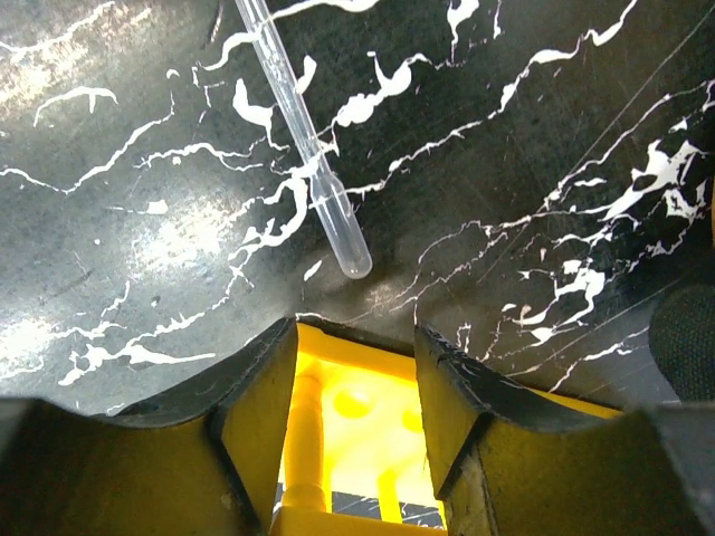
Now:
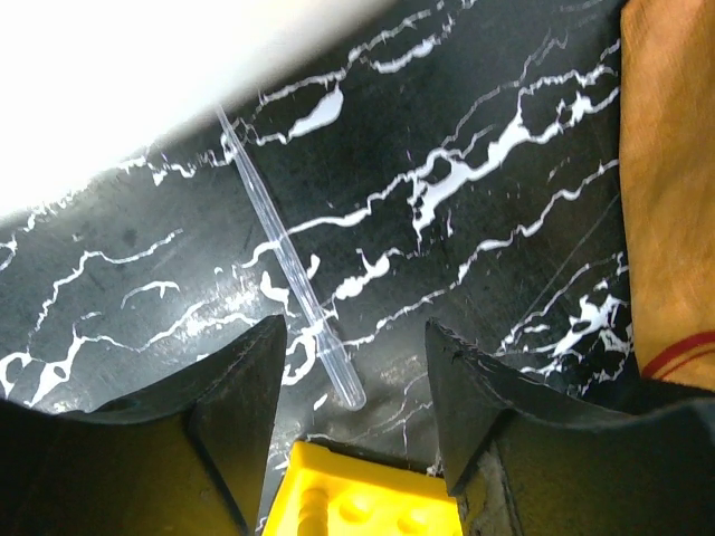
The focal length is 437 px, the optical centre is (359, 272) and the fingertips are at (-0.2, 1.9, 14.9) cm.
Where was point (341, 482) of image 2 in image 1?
[337, 369]
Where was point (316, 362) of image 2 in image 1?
[309, 216]
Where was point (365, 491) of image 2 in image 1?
[366, 380]
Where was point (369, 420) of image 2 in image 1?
[373, 294]
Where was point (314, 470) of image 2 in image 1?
[305, 353]
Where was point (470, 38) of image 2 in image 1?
out of view
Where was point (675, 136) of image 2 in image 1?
out of view
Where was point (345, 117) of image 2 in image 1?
out of view
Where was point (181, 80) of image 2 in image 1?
out of view
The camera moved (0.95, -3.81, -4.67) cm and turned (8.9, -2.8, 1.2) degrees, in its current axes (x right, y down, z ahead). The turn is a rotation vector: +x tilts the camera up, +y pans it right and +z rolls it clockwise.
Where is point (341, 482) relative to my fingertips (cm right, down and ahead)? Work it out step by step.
Match in image 1: (337, 369)
Lens distortion: small
With the camera's turn undone = (337, 369) rotated by (-8.9, 2.8, -1.2) degrees = (361, 443)
Disparity in y = 443 − 482 = -39 px
Pixels from centre = 443 − 272 = 171 px
Depth = (focal length × move down − pixels from centre × move ahead) ÷ disparity = (437 × (-3.81) − 171 × (-4.67)) ÷ (-39) = (-1664.97 − (-798.57)) ÷ (-39) = -866.4 ÷ (-39) = 22.2 cm
Right of the camera ≈ -0.9 cm
Down from the camera ≈ 10.8 cm
From the fingertips = (right, down, depth) − fingertips = (-0.9, 10.8, 22.2) − (-0.2, 1.9, 14.9) = (-0.7, 8.9, 7.3) cm
Between the fingers? no
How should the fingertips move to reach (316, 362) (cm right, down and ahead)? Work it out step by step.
Match in image 1: (309, 216)
Lens distortion: small
With the camera's turn undone = (309, 216) rotated by (-8.9, 2.8, -1.2) degrees = (330, 285)
Disparity in y = 285 − 362 = -77 px
Pixels from centre = 285 − 272 = 13 px
Depth = (focal length × move down − pixels from centre × move ahead) ÷ disparity = (437 × (-3.81) − 13 × (-4.67)) ÷ (-77) = (-1664.97 − (-60.71)) ÷ (-77) = -1604.26 ÷ (-77) = 20.8 cm
Right of the camera = (x − centre x) × depth ÷ focal length = (316 − 359) × 20.8 ÷ 437 = -2.0 cm
Down from the camera = (y − centre y) × depth ÷ focal length = (362 − 272) × 20.8 ÷ 437 = 4.3 cm
From the fingertips = (right, down, depth) − fingertips = (-2.0, 4.3, 20.8) − (-0.2, 1.9, 14.9) = (-1.8, 2.4, 5.9) cm
Between the fingers? no
